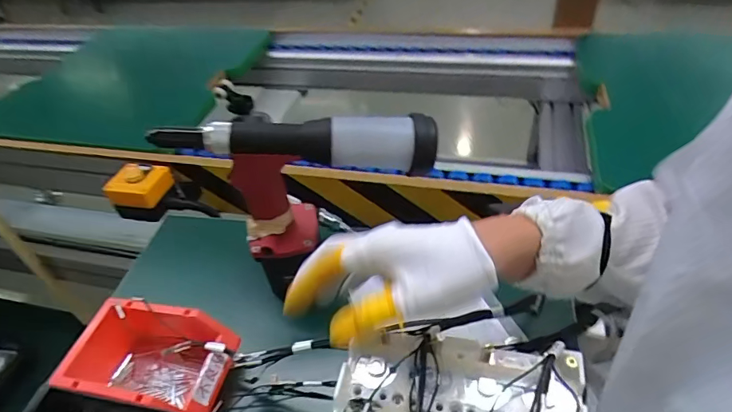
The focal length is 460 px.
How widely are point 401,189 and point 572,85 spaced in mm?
542

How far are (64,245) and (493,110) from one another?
4.116 ft

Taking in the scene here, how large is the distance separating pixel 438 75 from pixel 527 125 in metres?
0.30

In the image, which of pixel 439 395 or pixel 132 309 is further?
pixel 132 309

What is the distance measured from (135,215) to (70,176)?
0.30 metres

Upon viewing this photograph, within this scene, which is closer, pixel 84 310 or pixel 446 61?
pixel 446 61

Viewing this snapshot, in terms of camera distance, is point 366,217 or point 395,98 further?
point 395,98

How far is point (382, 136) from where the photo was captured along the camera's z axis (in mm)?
465

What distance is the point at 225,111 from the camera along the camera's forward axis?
1.06 m

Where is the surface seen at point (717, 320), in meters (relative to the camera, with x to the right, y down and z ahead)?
(0.206, 0.067, 0.268)

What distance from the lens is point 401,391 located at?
348 mm

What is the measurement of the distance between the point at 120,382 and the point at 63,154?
1.948 feet

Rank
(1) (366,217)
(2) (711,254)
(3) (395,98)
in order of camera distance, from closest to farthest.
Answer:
(2) (711,254) < (1) (366,217) < (3) (395,98)

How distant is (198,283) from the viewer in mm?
780

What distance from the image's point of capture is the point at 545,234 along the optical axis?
0.33m

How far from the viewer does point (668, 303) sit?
0.29m

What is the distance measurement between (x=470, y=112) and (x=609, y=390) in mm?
982

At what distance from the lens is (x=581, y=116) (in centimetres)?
100.9

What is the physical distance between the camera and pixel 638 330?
0.30 meters

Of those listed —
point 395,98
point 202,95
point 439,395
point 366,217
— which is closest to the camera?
point 439,395

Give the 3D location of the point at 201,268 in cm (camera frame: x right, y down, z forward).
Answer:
(-27.8, 10.6, 77.2)

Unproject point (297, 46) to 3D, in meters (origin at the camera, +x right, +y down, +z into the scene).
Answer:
(-0.182, -0.421, 1.210)

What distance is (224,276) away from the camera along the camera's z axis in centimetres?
78.9
